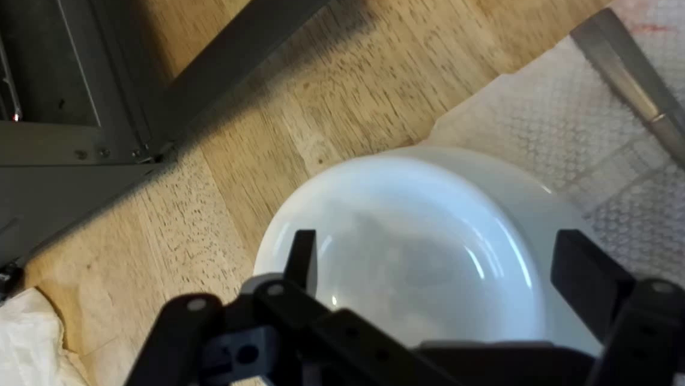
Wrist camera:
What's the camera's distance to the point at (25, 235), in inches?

12.2 in.

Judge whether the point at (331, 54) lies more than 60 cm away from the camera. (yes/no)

No.

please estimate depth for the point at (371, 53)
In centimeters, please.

25.2 cm.

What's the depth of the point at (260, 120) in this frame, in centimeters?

28.3 cm.

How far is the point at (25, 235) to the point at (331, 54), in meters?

0.244 m.

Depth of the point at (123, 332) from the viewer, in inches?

13.2 in.

